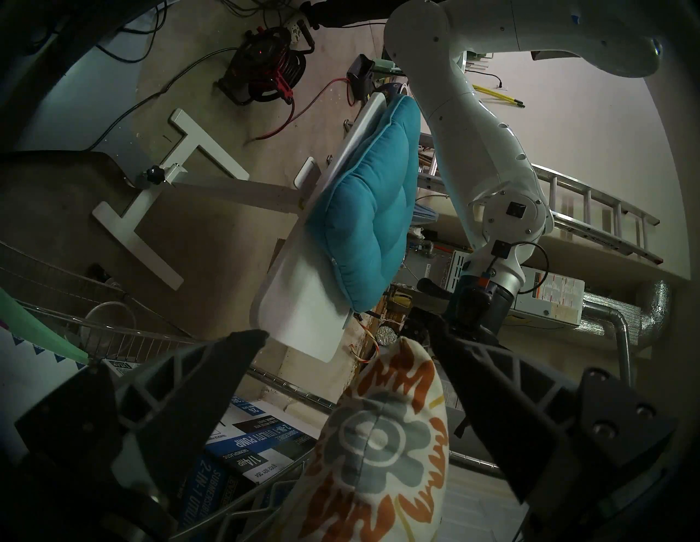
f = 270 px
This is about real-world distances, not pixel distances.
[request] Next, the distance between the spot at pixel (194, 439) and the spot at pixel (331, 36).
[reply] 86.8 in
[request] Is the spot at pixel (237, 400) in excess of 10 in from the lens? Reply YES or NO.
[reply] YES
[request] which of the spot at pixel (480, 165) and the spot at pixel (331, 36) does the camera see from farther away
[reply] the spot at pixel (331, 36)
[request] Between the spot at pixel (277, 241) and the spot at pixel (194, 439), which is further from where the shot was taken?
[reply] the spot at pixel (277, 241)
